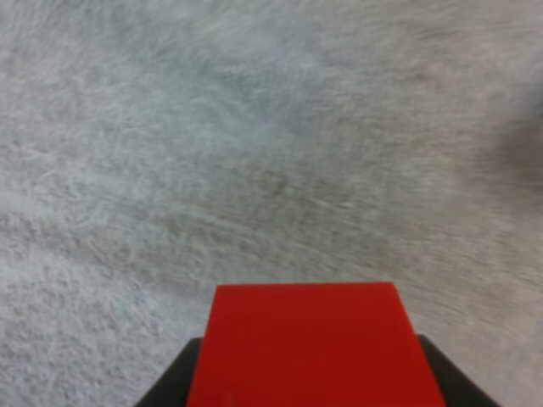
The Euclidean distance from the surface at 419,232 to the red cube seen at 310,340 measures 13.2 centimetres.
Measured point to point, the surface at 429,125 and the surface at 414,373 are 13.4 centimetres apart.
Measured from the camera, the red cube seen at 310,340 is 9.1 centimetres away.
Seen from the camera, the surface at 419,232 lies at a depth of 21.1 centimetres.
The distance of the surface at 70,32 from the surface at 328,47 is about 8.7 centimetres.
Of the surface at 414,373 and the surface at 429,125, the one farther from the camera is the surface at 429,125.
